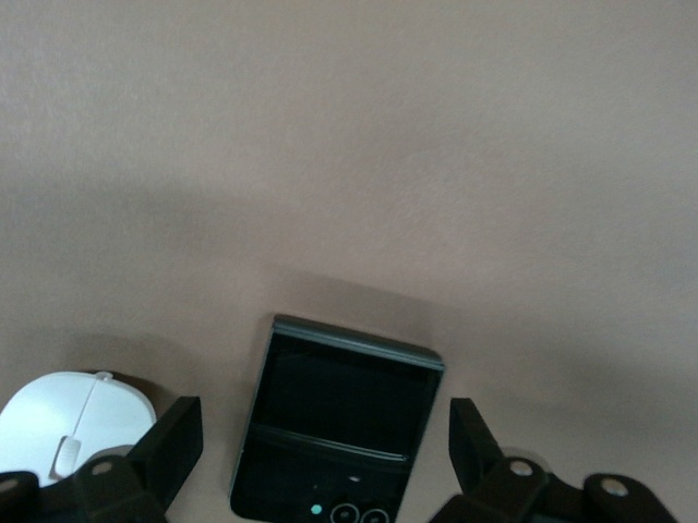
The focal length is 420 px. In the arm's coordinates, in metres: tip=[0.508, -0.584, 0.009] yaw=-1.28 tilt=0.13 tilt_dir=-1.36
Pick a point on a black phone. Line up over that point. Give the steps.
Black phone: at (338, 429)
Where the gripper would land: (325, 424)
Gap right in the picture ≈ 0.005 m
Gap up in the picture ≈ -0.003 m
Picture right, in the arm's axes = (cos(yaw), sin(yaw)) = (cos(-1.28), sin(-1.28)) = (0.287, -0.958)
Picture up, in the arm's axes = (-sin(yaw), cos(yaw)) = (0.958, 0.287)
Move = gap right × picture right + gap up × picture up = 0.005 × (0.287, -0.958) + (-0.003) × (0.958, 0.287) = (-0.001, -0.006) m
Goal = tip + move = (0.508, -0.584) + (-0.001, -0.006) = (0.507, -0.590) m
Distance to move = √((-0.001)² + (-0.006)²) = 0.006 m
Lined up already (within 0.02 m)? 0.006 < 0.02, so yes
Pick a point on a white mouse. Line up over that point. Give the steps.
White mouse: at (68, 427)
Where the gripper would land: (325, 424)
Gap right in the picture ≈ -0.091 m
Gap up in the picture ≈ 0.009 m
Picture right, in the arm's axes = (cos(yaw), sin(yaw)) = (cos(-1.28), sin(-1.28)) = (0.287, -0.958)
Picture up, in the arm's axes = (-sin(yaw), cos(yaw)) = (0.958, 0.287)
Move = gap right × picture right + gap up × picture up = -0.091 × (0.287, -0.958) + 0.009 × (0.958, 0.287) = (-0.017, 0.090) m
Goal = tip + move = (0.508, -0.584) + (-0.017, 0.090) = (0.491, -0.494) m
Distance to move = √((-0.017)² + 0.090²) = 0.092 m
Lined up already (within 0.02 m)? 0.092 ≥ 0.02, so no
